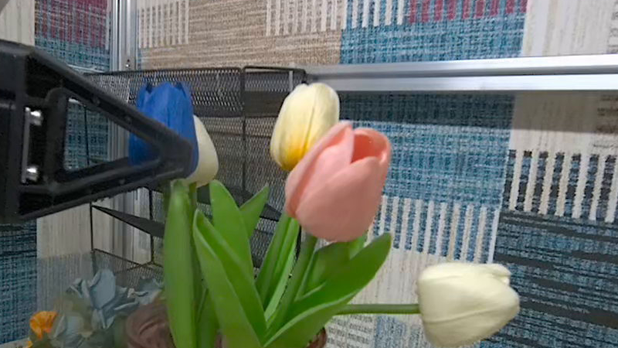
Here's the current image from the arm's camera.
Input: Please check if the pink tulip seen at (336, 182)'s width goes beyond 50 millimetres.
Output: nope
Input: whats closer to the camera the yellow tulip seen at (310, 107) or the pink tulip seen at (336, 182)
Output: the pink tulip
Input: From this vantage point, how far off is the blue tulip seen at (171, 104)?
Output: 27.4 centimetres
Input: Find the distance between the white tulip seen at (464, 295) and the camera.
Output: 22.5 centimetres
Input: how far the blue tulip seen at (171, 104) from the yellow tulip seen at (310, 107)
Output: 7.2 centimetres
